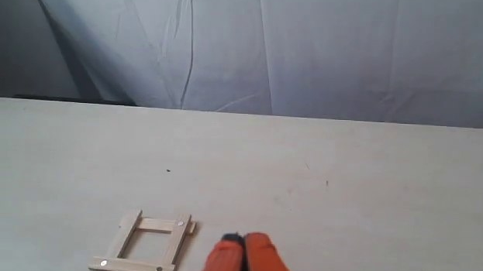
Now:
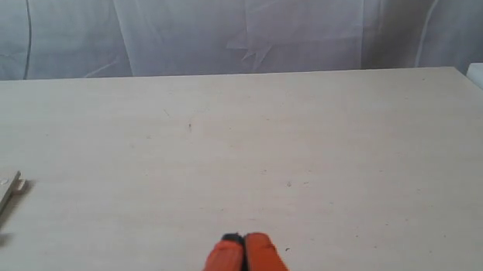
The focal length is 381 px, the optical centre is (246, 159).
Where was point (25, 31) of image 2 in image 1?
[187, 63]
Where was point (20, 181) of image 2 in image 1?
[191, 223]
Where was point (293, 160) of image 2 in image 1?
[430, 242]
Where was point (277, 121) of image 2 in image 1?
[415, 190]
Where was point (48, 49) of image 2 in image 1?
[203, 79]
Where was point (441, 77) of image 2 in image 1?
out of view
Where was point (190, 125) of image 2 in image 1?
[328, 182]
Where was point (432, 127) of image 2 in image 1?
out of view
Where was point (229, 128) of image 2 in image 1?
[365, 190]
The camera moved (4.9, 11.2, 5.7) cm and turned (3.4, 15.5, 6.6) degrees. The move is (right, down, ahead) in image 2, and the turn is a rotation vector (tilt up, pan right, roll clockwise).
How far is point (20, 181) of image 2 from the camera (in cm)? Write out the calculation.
Same point in image 1: (191, 223)
Lens distortion: small
Corrected for the turn = (191, 223) rotated by (-3.4, -15.5, -6.6) degrees = (88, 265)
Parallax in y = 265 − 181 = 84 px
Pixels from centre = 265 − 159 = 106 px
Depth = (focal length × move down − pixels from centre × move ahead) / parallax = (381 × 11.2 − 106 × 5.7) / 84 = (4267.2 − 604.2) / 84 = 3663 / 84 = 43.6 cm
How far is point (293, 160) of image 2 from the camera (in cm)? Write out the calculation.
Same point in image 1: (430, 242)
Lens distortion: small
Corrected for the turn = (430, 242) rotated by (-3.4, -15.5, -6.6) degrees = (325, 243)
Parallax in y = 243 − 160 = 83 px
Pixels from centre = 243 − 159 = 84 px
Depth = (focal length × move down − pixels from centre × move ahead) / parallax = (381 × 11.2 − 84 × 5.7) / 83 = (4267.2 − 478.8) / 83 = 3788.4 / 83 = 45.6 cm
